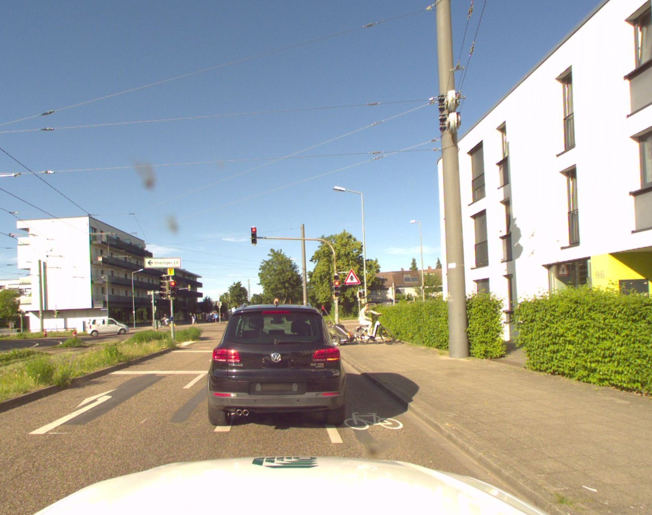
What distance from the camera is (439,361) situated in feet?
34.1

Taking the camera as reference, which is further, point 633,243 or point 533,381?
point 633,243

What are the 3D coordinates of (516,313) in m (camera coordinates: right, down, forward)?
(4.09, 1.25, 9.13)

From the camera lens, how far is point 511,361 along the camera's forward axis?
31.9 feet

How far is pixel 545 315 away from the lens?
26.9 feet

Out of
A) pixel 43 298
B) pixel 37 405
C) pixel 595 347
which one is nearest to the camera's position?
pixel 37 405

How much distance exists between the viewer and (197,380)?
27.6 ft

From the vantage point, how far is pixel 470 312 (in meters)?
11.3

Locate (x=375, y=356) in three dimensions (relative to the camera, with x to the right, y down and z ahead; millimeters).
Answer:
(1446, 2992, 11999)

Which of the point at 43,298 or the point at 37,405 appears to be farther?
the point at 43,298

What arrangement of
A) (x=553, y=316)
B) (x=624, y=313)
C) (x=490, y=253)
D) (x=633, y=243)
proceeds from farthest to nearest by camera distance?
(x=490, y=253) → (x=633, y=243) → (x=553, y=316) → (x=624, y=313)

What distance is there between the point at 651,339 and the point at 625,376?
803 mm

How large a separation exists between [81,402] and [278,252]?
6452 centimetres

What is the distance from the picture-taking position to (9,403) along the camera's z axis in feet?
18.7

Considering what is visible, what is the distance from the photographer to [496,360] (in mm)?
10200

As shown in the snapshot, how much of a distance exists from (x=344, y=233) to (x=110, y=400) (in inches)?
1851

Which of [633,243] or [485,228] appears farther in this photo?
[485,228]

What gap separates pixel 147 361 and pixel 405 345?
919cm

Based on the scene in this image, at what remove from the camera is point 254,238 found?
19534 mm

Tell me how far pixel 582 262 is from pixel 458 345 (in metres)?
6.27

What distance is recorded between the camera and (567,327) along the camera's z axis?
25.0 ft

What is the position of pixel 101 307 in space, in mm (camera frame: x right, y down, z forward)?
(-32595, 6892, 52835)

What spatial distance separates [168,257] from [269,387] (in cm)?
1625
